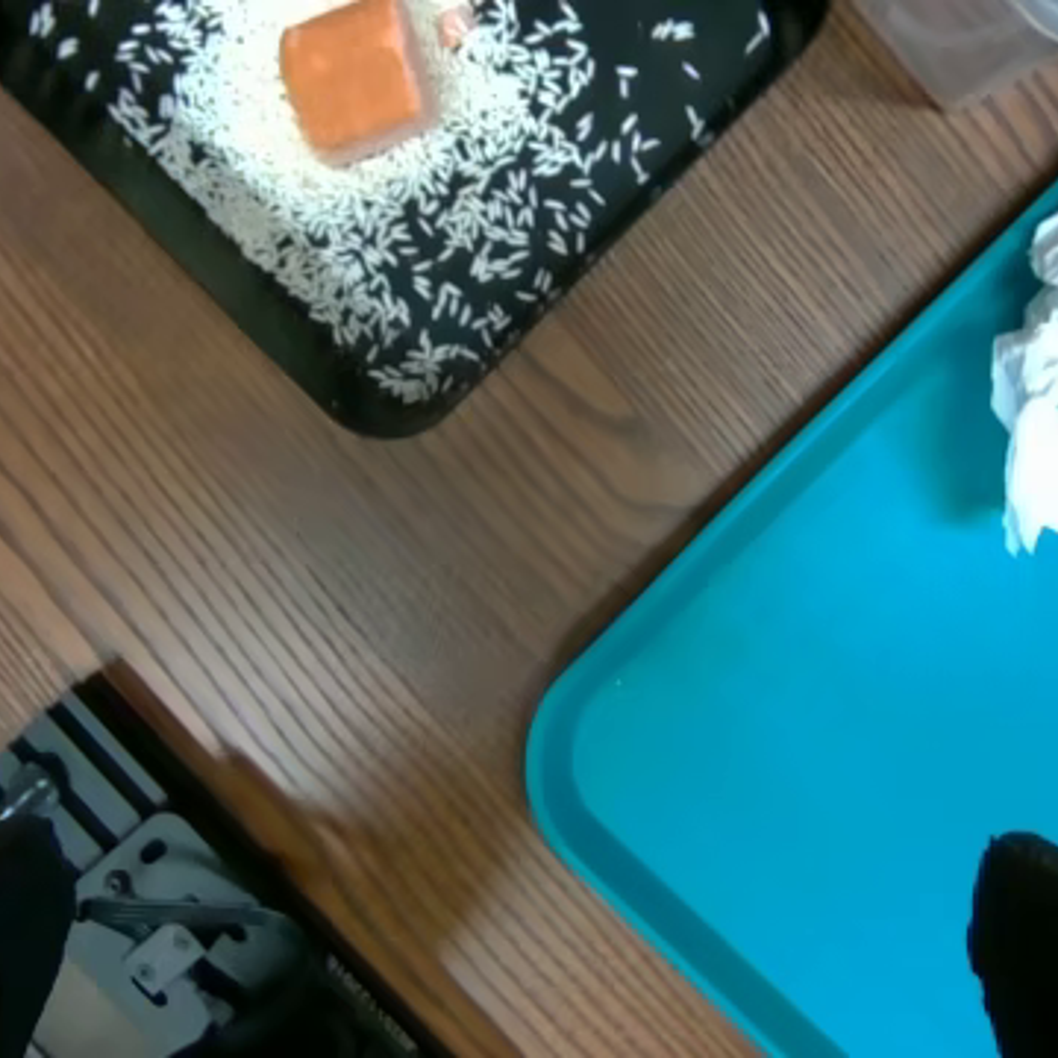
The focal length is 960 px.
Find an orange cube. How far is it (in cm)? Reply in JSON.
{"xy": [354, 72], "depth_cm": 27.4}
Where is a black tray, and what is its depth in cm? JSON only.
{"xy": [365, 386], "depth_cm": 31.4}
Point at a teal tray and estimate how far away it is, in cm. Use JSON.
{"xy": [877, 692], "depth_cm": 31.3}
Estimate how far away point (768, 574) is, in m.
0.311
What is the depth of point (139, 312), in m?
0.321
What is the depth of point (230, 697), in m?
0.340
